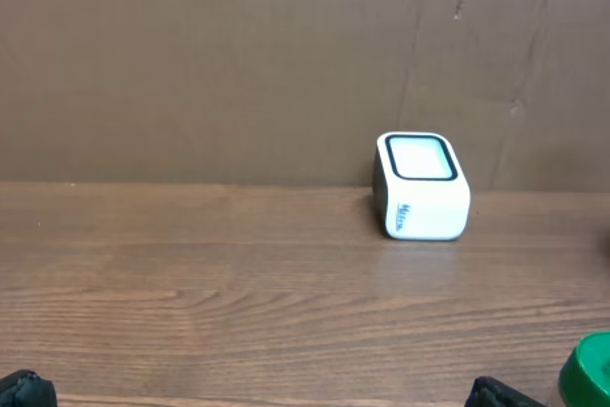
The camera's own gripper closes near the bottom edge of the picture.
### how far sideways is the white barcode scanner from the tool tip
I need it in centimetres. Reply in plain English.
To line the gripper up with the white barcode scanner, it needs to move 18.1 centimetres to the right.

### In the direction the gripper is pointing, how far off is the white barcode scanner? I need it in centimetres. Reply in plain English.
Looking down the gripper's axis, the fingertips are behind the white barcode scanner by 37.9 centimetres.

